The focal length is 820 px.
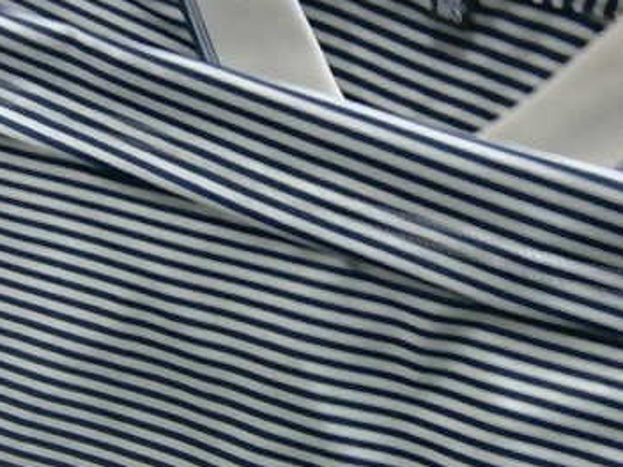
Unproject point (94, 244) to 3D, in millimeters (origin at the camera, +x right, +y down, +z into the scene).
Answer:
(-80, 5, 309)

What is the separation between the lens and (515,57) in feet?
0.907

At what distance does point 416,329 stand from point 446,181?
52 millimetres

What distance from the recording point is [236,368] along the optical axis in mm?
293

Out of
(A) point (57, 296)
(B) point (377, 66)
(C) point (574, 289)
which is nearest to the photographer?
(C) point (574, 289)

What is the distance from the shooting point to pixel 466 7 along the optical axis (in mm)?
282

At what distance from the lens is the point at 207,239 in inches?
11.77

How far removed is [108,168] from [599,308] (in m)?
0.180

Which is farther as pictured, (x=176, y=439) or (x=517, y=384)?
(x=176, y=439)

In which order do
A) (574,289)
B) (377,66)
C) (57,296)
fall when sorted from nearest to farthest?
1. (574,289)
2. (377,66)
3. (57,296)

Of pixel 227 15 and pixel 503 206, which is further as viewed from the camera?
pixel 227 15

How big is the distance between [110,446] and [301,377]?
0.078m

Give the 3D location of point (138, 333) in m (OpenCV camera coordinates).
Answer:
(-0.063, 0.037, 0.302)

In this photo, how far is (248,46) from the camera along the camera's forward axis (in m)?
0.295

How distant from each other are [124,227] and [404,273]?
0.343ft

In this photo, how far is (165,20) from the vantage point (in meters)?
0.308

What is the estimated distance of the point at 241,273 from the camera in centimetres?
29.5

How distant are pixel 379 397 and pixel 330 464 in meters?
0.030

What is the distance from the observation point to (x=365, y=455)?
0.280m

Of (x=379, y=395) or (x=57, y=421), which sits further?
(x=57, y=421)

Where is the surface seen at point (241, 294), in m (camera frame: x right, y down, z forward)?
(-0.025, 0.022, 0.295)

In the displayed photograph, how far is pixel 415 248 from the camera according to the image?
0.909 ft

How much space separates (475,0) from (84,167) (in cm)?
15.2
